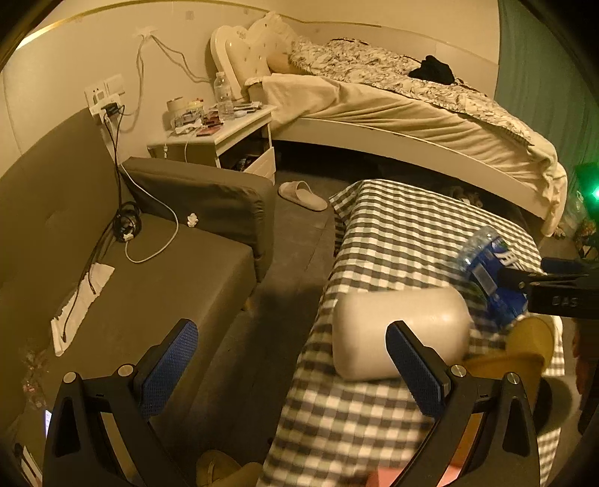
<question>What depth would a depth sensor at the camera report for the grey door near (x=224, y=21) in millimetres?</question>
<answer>Grey door not visible</answer>
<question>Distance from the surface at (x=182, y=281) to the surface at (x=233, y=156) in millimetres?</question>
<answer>738</answer>
